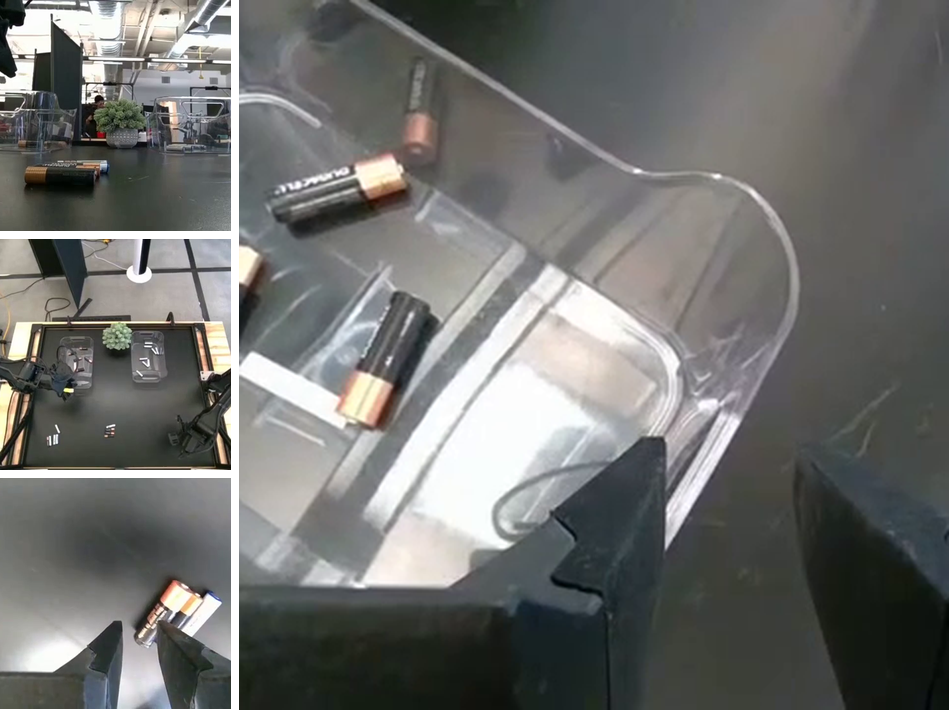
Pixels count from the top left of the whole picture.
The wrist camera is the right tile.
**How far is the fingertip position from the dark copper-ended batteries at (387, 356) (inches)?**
6.4 inches

